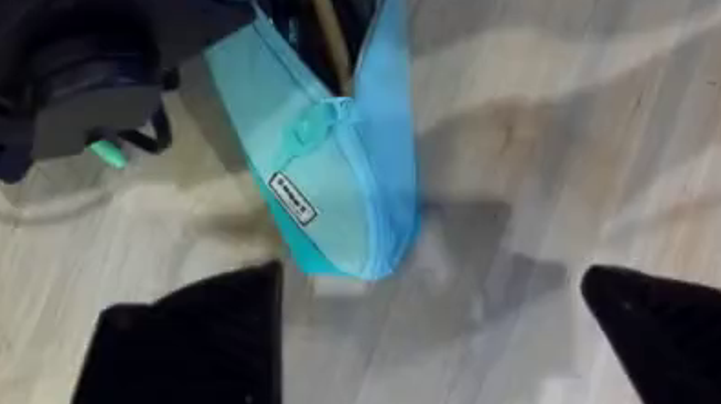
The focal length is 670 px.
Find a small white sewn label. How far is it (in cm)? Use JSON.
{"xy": [291, 200], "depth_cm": 35.6}
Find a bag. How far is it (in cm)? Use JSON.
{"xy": [328, 141], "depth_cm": 31.6}
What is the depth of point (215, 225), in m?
0.406
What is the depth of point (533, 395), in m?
0.381
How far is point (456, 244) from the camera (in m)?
0.392
